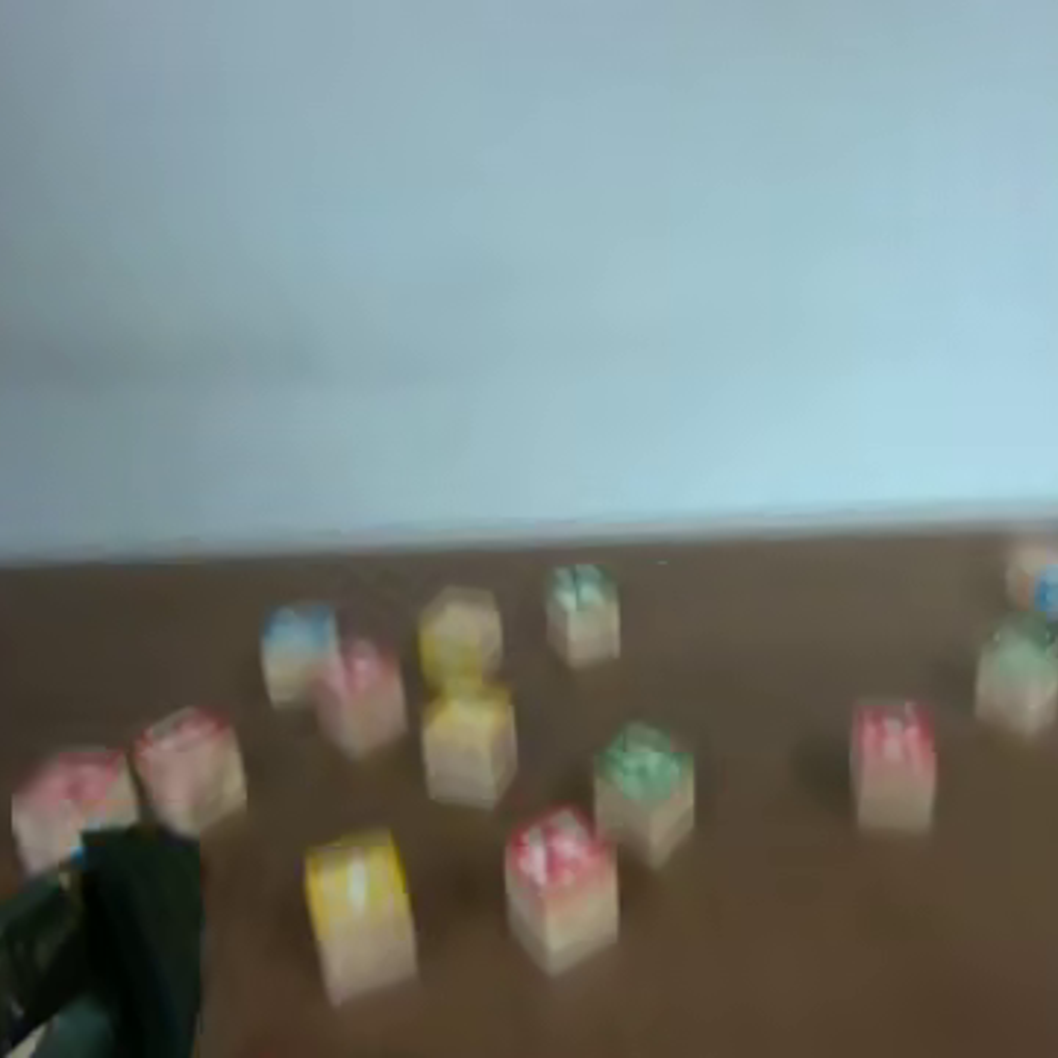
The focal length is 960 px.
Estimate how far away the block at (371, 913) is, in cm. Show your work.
True size ≈ 3.1 cm
Edge pixels: (311, 927), (409, 906)
Size in pixels = √((409 − 311)² + (927 − 906)²) = 100 px
Depth = focal length × true size / size in pixels = 960 × 3.1 / 100 = 29.8 cm
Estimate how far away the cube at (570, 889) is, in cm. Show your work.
True size ≈ 3.8 cm
Edge pixels: (507, 893), (615, 887)
Size in pixels = √((615 − 507)² + (893 − 887)²) = 108 px
Depth = focal length × true size / size in pixels = 960 × 3.8 / 108 = 33.8 cm
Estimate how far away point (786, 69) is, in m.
0.540
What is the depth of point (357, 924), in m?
0.310
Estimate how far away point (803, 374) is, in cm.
61.8
